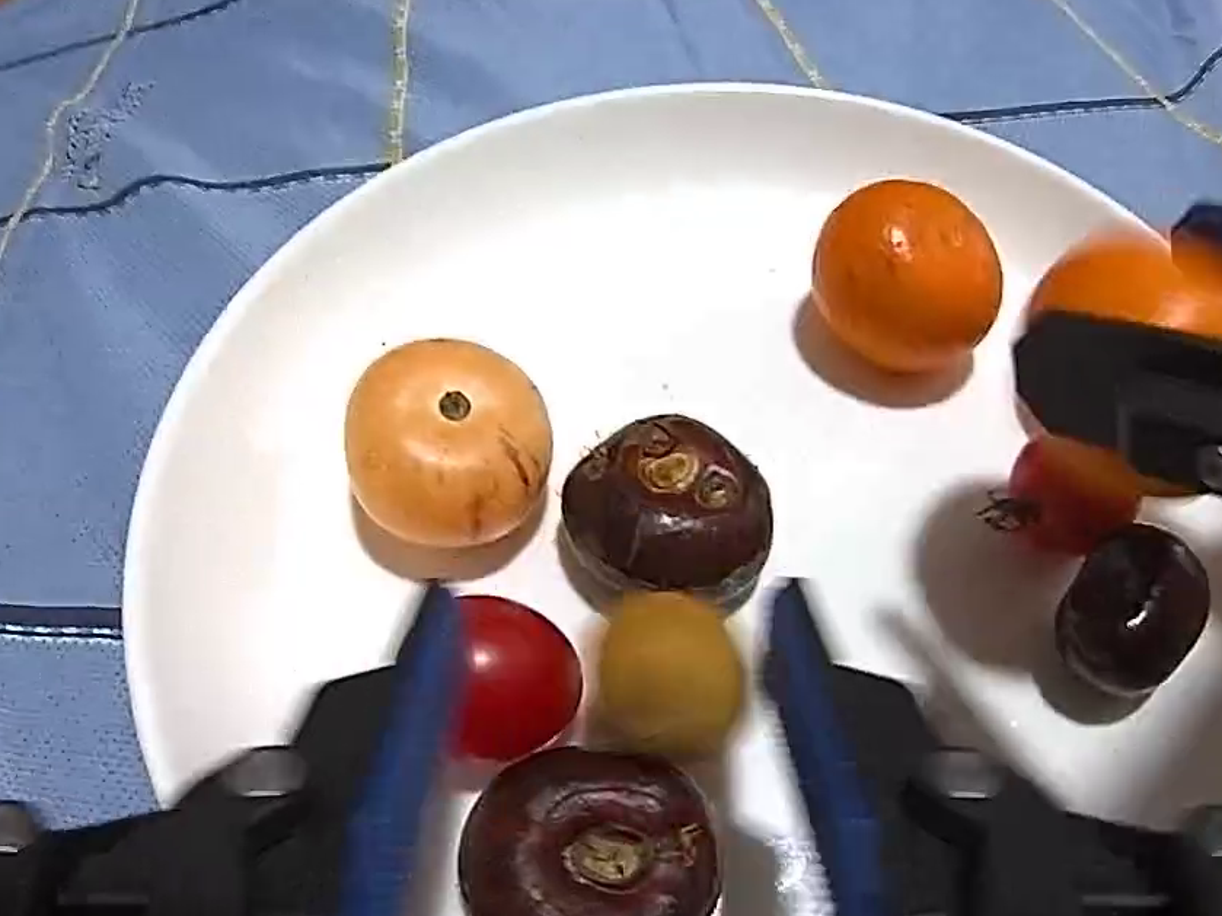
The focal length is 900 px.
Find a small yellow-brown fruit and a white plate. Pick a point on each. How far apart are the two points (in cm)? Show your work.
Small yellow-brown fruit: at (672, 673), depth ≈ 13.0 cm
White plate: at (363, 239), depth ≈ 21.1 cm
Gap in the image plane ≈ 10.5 cm
Depth gap = 21.1 - 13.0 = 8.1 cm
Distance = sqrt(gap in the image plane^2 + depth gap^2) = sqrt(10.5^2 + 8.1^2) = 13.3 cm
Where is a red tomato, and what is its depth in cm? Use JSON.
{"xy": [511, 698], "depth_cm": 13.7}
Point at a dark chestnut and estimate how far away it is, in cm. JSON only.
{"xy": [589, 867], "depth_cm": 12.1}
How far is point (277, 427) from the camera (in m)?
0.183
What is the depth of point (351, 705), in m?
0.091
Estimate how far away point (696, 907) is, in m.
0.121
